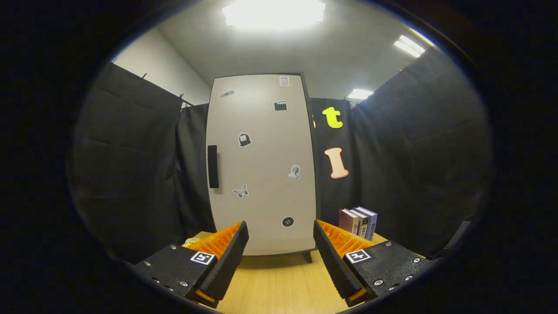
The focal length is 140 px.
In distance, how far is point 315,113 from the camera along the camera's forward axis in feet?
5.791

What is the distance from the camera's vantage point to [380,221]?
3.301ft

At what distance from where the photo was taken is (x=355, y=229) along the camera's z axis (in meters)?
0.579

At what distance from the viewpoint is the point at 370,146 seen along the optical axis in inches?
53.82

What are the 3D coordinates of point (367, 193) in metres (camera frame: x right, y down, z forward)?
(0.876, 0.373, 1.281)

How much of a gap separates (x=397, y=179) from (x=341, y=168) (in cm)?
64.5

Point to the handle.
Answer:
(212, 166)

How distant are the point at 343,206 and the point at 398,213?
1.954 ft

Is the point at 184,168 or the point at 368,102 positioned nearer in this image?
the point at 184,168

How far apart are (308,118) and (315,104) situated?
5.114 ft

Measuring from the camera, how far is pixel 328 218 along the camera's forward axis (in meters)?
1.285

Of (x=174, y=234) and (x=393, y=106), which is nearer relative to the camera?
(x=174, y=234)

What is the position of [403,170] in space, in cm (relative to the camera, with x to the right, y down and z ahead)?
(102.8, 7.5, 90.9)

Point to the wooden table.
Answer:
(279, 283)

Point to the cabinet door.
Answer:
(266,174)

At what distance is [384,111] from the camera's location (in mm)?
1151

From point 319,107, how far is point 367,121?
2.323 feet

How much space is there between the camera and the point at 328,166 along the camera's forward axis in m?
1.477

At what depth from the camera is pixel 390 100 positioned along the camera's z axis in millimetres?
1020
